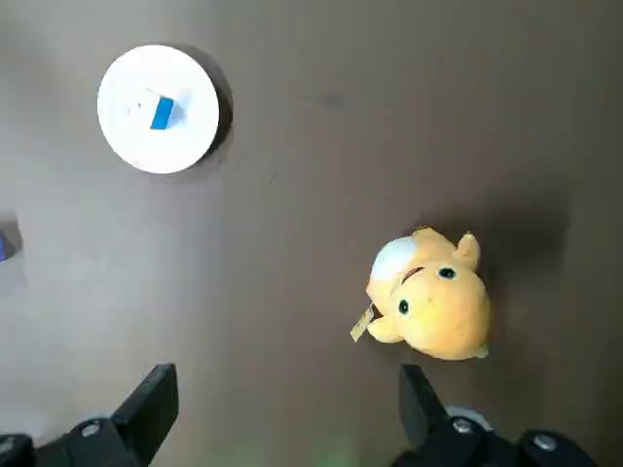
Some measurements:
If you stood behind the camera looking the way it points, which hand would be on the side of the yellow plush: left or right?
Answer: right
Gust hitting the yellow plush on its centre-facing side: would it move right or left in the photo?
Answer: right
